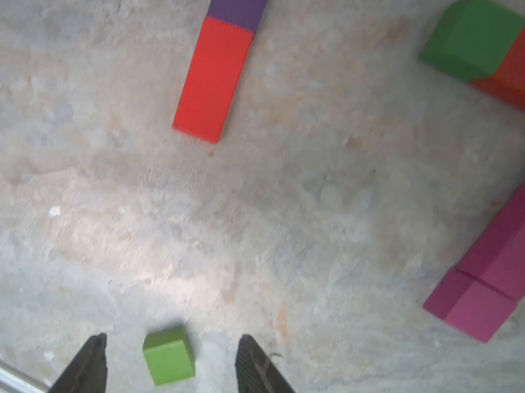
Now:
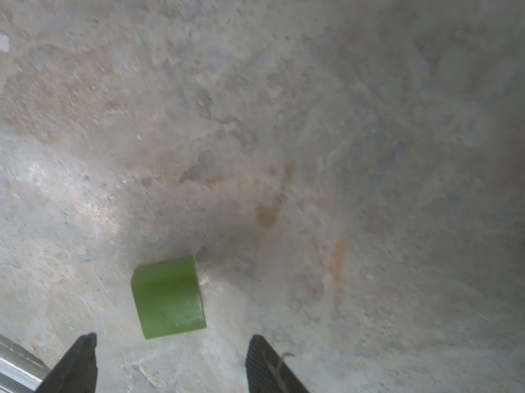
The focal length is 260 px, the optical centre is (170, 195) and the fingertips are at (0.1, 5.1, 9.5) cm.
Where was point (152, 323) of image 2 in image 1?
[159, 373]
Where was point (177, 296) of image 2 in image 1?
[175, 353]
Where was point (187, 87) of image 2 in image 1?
[166, 224]
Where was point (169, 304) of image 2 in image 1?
[170, 359]
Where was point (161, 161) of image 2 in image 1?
[155, 267]
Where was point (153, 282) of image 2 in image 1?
[158, 344]
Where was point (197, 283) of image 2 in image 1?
[188, 344]
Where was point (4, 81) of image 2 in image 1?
[58, 230]
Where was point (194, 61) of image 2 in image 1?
[168, 209]
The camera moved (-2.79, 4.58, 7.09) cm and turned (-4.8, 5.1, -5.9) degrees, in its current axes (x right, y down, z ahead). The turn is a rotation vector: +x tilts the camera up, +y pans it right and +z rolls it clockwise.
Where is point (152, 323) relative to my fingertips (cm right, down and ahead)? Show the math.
Same point in image 1: (159, 373)
Lens distortion: small, but non-square pixels can throw off triangulation
Estimated depth ≈ 12.0 cm
Right of the camera ≈ -0.8 cm
Down from the camera ≈ 5.5 cm
From the fingertips = (right, down, depth) - fingertips = (-0.8, 5.5, 12.0) - (0.1, 5.1, 9.5) = (-0.9, 0.4, 2.5) cm
Is that point where the fingertips would close? no
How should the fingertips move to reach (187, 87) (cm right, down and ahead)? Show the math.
Same point in image 1: (166, 224)
Lens distortion: small, but non-square pixels can throw off triangulation
Estimated depth ≈ 11.2 cm
Right of the camera ≈ 0.8 cm
Down from the camera ≈ -4.3 cm
From the fingertips = (right, down, depth) - fingertips = (0.8, -4.3, 11.2) - (0.1, 5.1, 9.5) = (0.7, -9.4, 1.7) cm
Is that point where the fingertips would close? no
